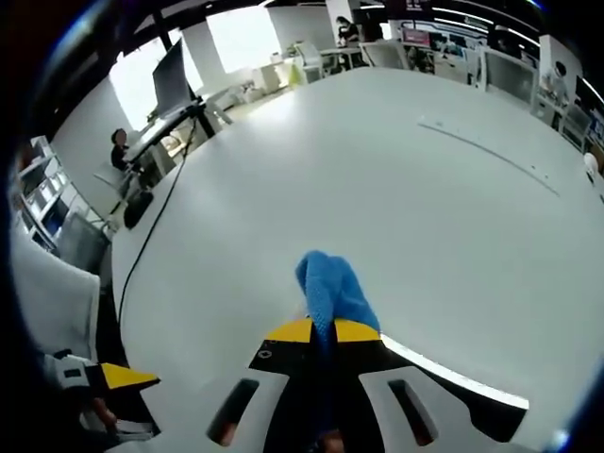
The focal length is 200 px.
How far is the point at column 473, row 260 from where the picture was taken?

13.4 cm

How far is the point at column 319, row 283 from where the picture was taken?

11.6 cm

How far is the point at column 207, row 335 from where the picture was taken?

14.6 cm

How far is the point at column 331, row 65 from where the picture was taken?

243.9 cm

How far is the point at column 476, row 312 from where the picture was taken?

11.0 cm

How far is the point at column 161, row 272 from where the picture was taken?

20.4 cm

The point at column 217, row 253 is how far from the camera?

20.0 cm

